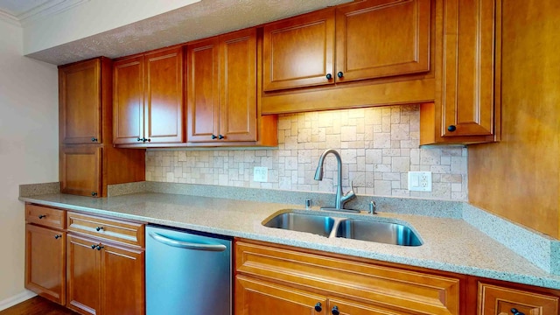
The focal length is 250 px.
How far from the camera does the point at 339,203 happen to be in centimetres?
155

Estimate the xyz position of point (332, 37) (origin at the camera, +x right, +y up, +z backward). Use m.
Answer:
(0.29, 0.65, -1.34)

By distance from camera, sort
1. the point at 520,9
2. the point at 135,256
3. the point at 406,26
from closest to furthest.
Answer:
the point at 520,9 < the point at 406,26 < the point at 135,256

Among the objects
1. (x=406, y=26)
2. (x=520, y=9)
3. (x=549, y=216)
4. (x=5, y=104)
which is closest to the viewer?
(x=549, y=216)

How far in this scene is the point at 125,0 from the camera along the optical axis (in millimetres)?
1548

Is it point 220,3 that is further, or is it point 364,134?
point 364,134

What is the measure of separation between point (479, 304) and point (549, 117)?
65 cm

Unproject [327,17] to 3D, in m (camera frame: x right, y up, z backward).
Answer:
(0.26, 0.77, -1.36)

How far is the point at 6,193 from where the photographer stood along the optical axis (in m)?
2.00

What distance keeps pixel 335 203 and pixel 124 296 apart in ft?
4.73

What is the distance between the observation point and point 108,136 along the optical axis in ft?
6.88

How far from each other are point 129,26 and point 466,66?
73.9 inches

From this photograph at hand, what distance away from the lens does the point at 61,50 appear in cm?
193

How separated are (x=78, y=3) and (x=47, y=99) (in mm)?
995

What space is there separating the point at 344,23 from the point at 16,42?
2.62 metres

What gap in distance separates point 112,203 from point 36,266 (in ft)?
3.17

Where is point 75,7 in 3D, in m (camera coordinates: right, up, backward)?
(-1.44, 1.06, -1.76)

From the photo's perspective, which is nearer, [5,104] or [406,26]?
[406,26]

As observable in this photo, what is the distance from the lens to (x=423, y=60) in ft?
3.85

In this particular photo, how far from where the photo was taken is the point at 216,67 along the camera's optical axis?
5.49 feet

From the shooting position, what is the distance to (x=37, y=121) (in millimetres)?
2156

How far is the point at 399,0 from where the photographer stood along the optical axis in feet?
3.97

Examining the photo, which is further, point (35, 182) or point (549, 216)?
point (35, 182)
